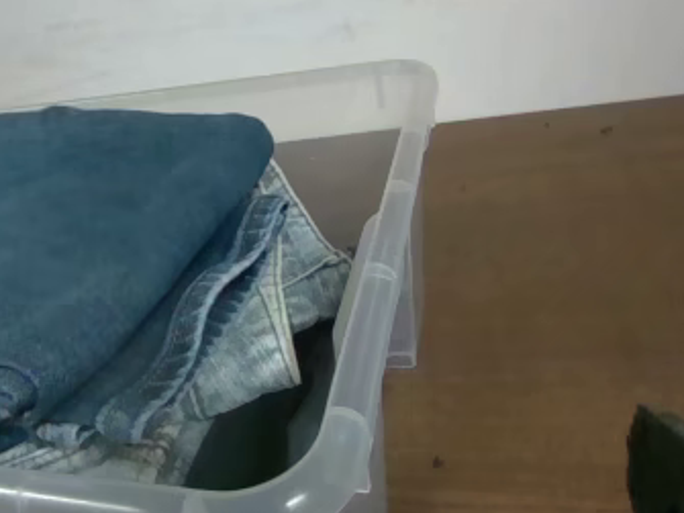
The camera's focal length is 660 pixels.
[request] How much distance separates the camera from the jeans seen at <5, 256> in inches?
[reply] 10.5
